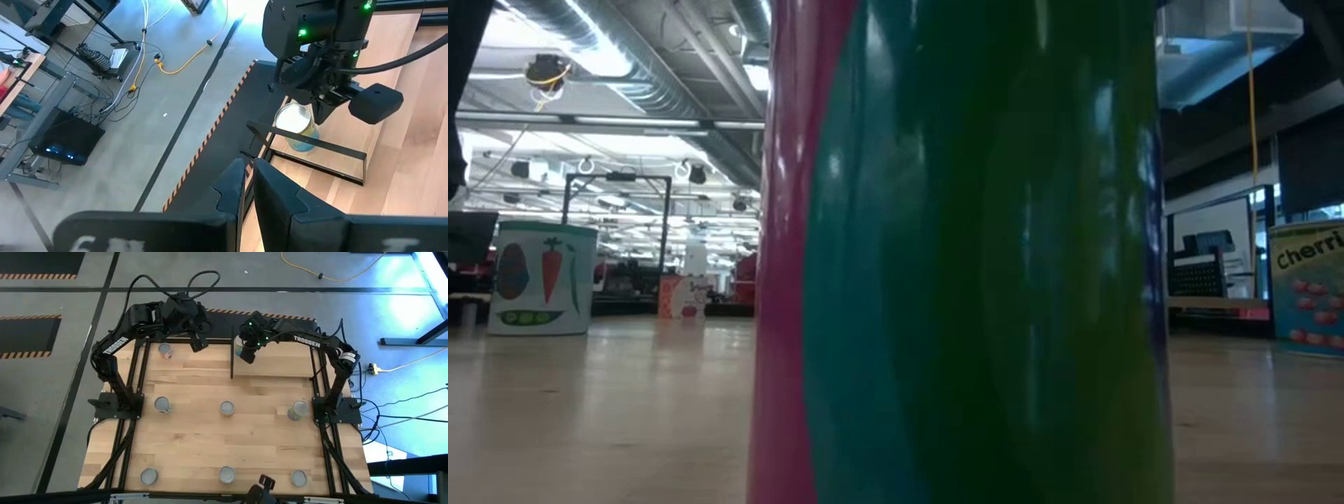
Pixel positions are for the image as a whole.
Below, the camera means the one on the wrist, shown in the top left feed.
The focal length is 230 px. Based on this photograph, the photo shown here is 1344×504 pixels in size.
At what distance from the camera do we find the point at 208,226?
0.114ft

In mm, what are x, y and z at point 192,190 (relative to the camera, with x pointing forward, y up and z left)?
(1666, -459, 250)

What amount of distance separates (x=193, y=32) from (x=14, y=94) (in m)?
1.78

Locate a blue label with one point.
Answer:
(297, 143)

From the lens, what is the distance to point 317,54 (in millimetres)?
296

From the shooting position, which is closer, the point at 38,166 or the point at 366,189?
the point at 366,189

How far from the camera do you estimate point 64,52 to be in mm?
3265

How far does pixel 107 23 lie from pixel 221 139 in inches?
143.73

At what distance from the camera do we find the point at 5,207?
2.93 metres

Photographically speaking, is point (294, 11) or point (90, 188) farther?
point (90, 188)

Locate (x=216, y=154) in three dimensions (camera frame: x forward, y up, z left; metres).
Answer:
(1.709, -0.196, 0.076)

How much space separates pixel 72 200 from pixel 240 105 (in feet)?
6.69

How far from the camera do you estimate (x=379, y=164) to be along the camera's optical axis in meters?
0.45

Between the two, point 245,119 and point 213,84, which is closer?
point 245,119

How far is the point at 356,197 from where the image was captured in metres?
0.45

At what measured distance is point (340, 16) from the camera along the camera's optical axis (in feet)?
0.85

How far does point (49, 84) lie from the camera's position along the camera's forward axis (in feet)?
8.77

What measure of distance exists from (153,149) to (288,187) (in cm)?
214.4
